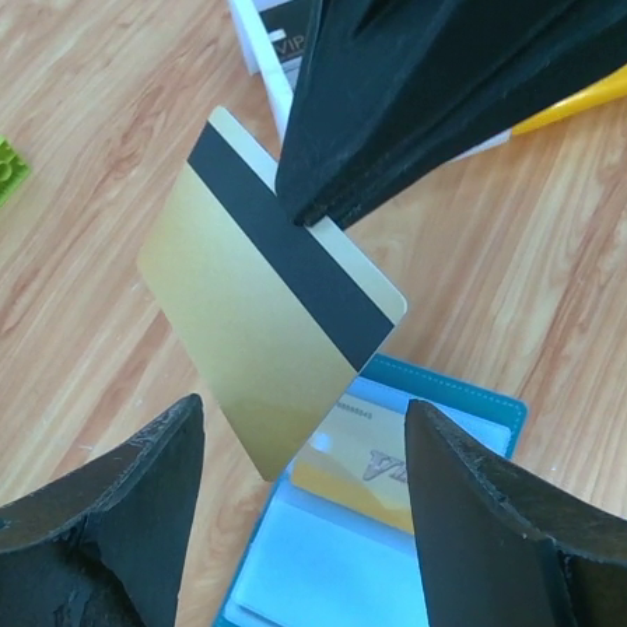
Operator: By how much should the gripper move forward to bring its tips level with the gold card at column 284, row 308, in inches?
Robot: 0.5 in
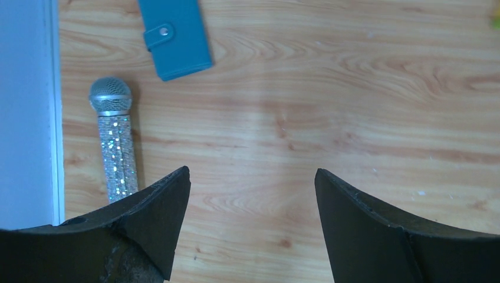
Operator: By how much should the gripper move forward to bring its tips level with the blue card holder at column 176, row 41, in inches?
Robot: 8.8 in
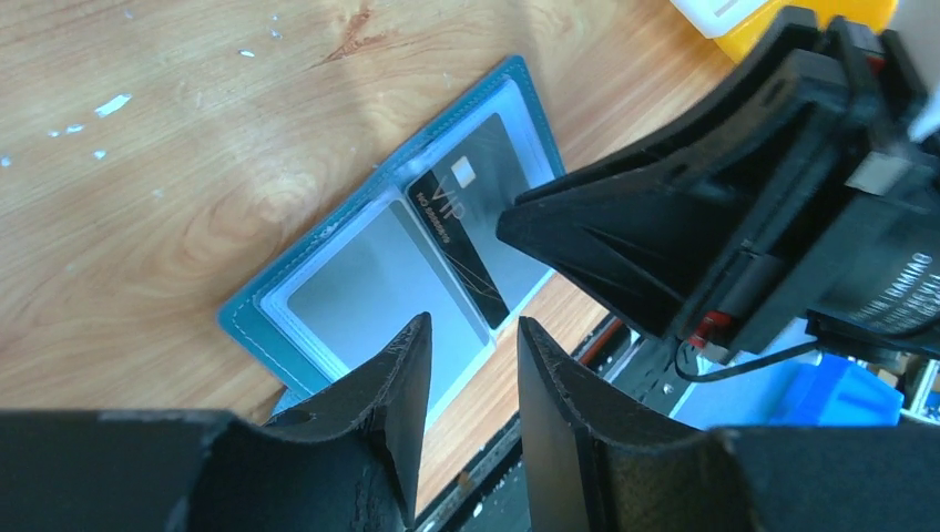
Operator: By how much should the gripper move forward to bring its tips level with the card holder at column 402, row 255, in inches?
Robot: 1.5 in
